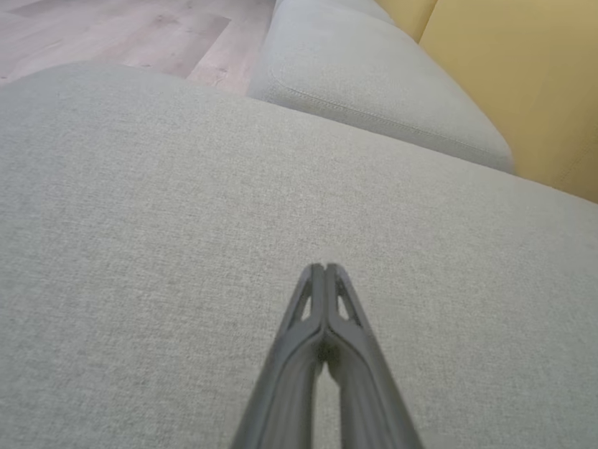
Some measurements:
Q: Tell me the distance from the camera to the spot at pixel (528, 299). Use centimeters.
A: Around 26.7 centimeters.
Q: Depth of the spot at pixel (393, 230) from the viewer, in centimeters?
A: It's about 28.7 centimeters away.
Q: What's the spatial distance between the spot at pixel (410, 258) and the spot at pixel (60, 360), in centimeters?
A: Around 22.5 centimeters, point to point.
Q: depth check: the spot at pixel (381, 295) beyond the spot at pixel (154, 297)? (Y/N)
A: Y
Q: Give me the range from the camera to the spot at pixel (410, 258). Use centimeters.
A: 26.7 centimeters.
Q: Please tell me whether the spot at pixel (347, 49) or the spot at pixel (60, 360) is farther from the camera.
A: The spot at pixel (347, 49) is further.
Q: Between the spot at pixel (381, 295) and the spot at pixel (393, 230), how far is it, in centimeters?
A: ~7.2 centimeters
